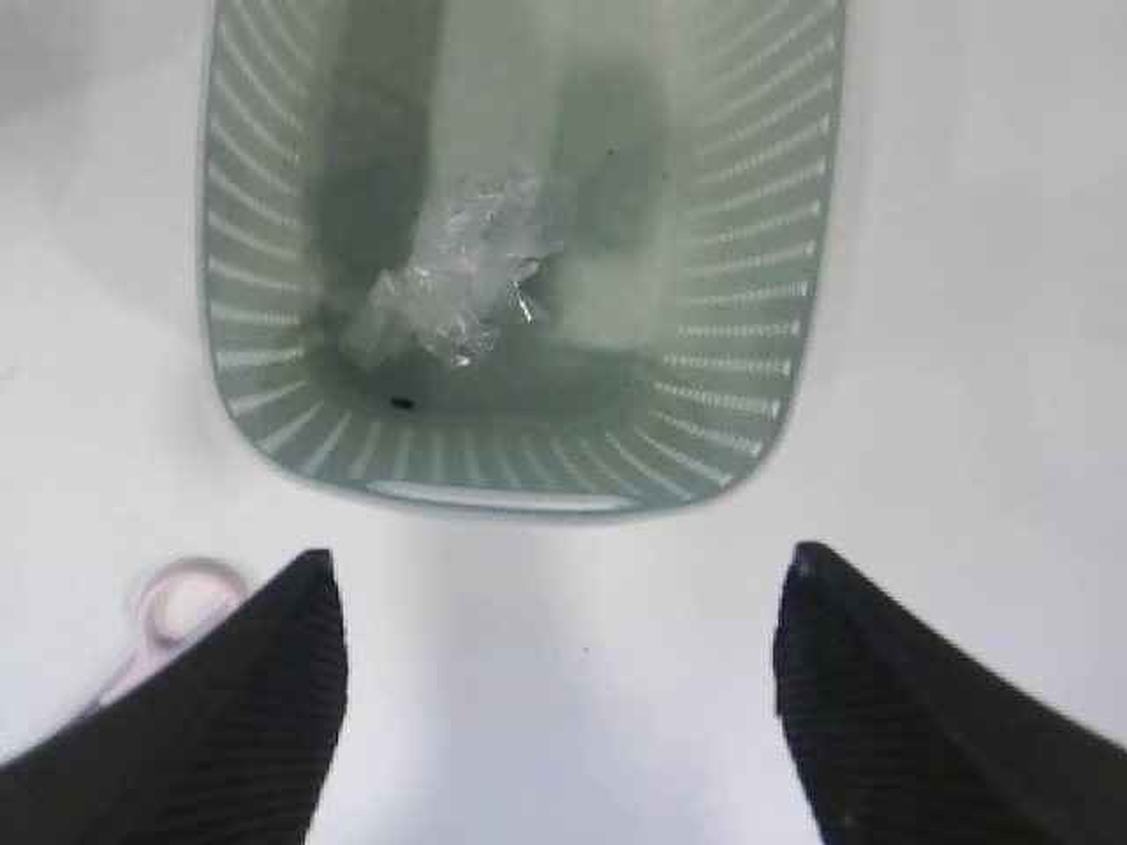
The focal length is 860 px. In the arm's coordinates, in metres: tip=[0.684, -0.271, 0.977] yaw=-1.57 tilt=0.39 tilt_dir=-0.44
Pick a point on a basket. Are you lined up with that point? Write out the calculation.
Basket: at (513, 495)
Spot straight below the gripper: (463, 433)
Offset right in the image ≈ 0.009 m
Offset up in the image ≈ -0.011 m
Image right, in the arm's axes = (cos(yaw), sin(yaw)) = (cos(-1.57), sin(-1.57)) = (0.001, -1.000)
Image up, in the arm's axes = (-sin(yaw), cos(yaw)) = (1.000, 0.001)
Move = offset right · image right + offset up · image up = 0.009 · (0.001, -1.000) + (-0.011) · (1.000, 0.001) = (-0.011, -0.009) m
Target = tip + move = (0.684, -0.271) + (-0.011, -0.009) = (0.673, -0.280) m
Length of the move = √((-0.011)² + (-0.009)²) = 0.014 m
Lined up (within 0.02 m)? 0.014 < 0.02, so yes
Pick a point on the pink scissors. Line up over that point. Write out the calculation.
Pink scissors: at (168, 617)
Spot straight below the gripper: (463, 433)
Offset right in the image ≈ -0.093 m
Offset up in the image ≈ -0.059 m
Image right, in the arm's axes = (cos(yaw), sin(yaw)) = (cos(-1.57), sin(-1.57)) = (0.001, -1.000)
Image up, in the arm's axes = (-sin(yaw), cos(yaw)) = (1.000, 0.001)
Move = offset right · image right + offset up · image up = -0.093 · (0.001, -1.000) + (-0.059) · (1.000, 0.001) = (-0.059, 0.093) m
Target = tip + move = (0.684, -0.271) + (-0.059, 0.093) = (0.625, -0.178) m
Length of the move = √((-0.059)² + 0.093²) = 0.110 m
Lined up already (within 0.02 m)? 0.110 ≥ 0.02, so no
